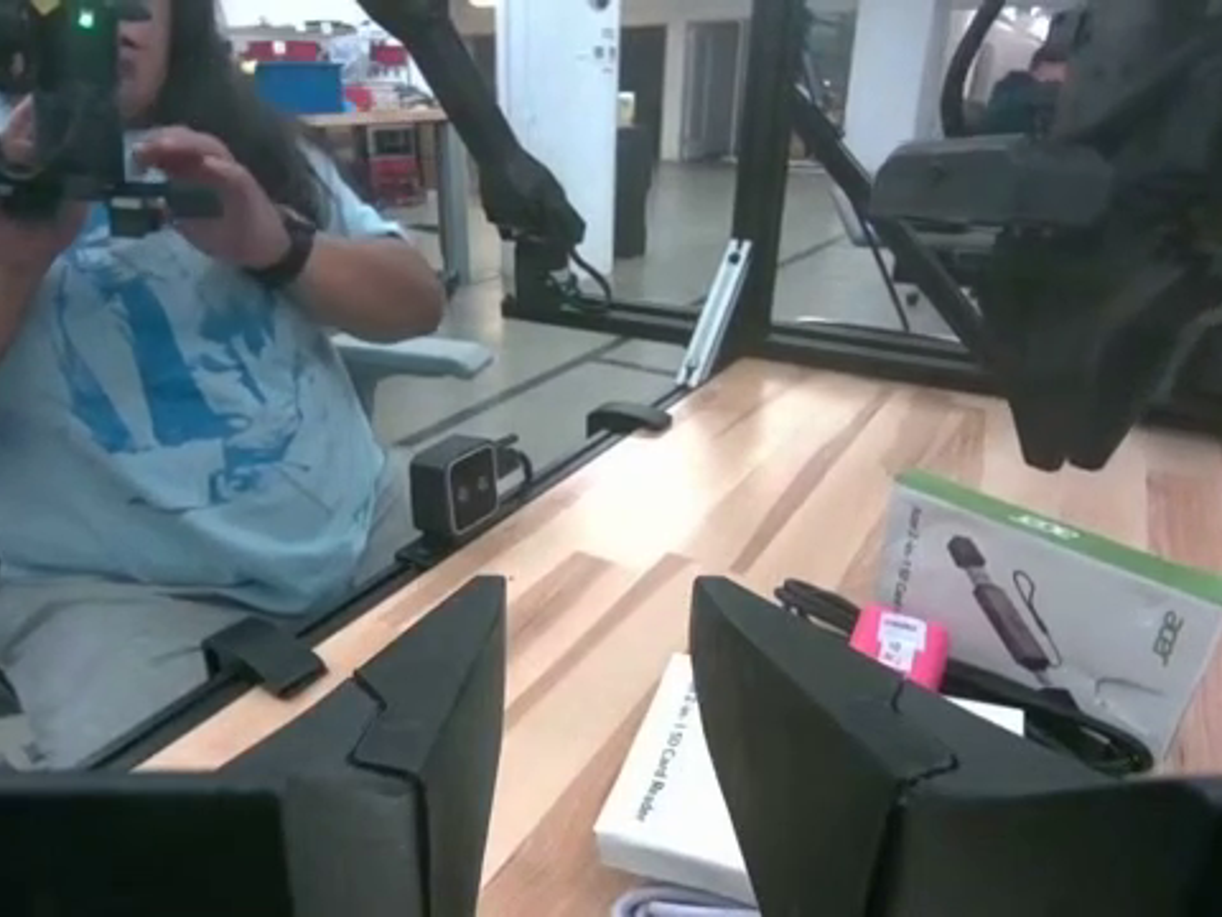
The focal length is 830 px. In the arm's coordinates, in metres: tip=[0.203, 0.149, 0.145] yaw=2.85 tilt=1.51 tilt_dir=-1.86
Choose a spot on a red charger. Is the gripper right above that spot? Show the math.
Red charger: at (894, 638)
Spot straight below the gripper: below the image
Error right in the image ~ 0.135 m
Error up in the image ~ 0.169 m
Image right, in the arm's axes = (cos(yaw), sin(yaw)) = (cos(2.85), sin(2.85)) = (-0.958, 0.287)
Image up, in the arm's axes = (-sin(yaw), cos(yaw)) = (-0.287, -0.958)
Move = error right * image right + error up * image up = 0.135 * (-0.958, 0.287) + 0.169 * (-0.287, -0.958) = (-0.178, -0.123) m
New position = tip + move = (0.203, 0.149) + (-0.178, -0.123) = (0.025, 0.026) m
Length of the move = sqrt((-0.178)**2 + (-0.123)**2) = 0.216 m
Lined up (within 0.02 m)? 0.216 >= 0.02, so no
